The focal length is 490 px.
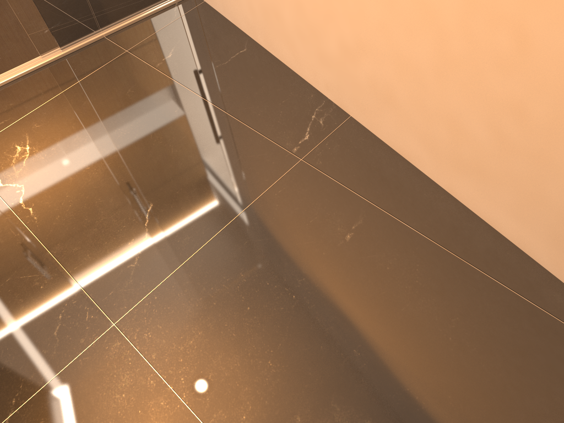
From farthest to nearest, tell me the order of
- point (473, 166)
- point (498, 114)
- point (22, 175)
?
point (22, 175) > point (473, 166) > point (498, 114)

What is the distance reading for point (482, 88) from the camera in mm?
1482

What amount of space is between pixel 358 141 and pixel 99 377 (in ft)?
4.51

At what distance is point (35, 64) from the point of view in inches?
109

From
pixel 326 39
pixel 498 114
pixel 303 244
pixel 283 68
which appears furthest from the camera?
pixel 283 68

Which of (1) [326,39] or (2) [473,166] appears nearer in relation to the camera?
(2) [473,166]

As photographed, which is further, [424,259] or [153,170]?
[153,170]

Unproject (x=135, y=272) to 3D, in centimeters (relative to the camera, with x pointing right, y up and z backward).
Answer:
(-56, -23, -187)

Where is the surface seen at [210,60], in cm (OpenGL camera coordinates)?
(-38, 81, -261)

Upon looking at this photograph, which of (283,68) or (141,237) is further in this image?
(283,68)

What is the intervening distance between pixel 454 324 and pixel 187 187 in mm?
1187

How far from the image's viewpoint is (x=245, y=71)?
8.25 ft

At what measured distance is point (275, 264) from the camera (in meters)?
1.82

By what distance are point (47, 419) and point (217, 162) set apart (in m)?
1.17

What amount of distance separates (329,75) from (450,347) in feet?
4.17

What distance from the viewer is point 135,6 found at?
287 centimetres

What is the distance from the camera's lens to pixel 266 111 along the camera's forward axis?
91.3 inches

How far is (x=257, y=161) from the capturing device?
84.2 inches

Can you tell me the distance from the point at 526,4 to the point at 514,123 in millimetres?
356

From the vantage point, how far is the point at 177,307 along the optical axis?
69.4 inches

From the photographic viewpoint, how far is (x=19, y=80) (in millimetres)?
2702

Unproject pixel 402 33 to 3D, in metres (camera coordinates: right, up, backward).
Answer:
(0.41, 0.60, -1.64)

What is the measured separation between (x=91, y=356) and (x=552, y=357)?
151cm
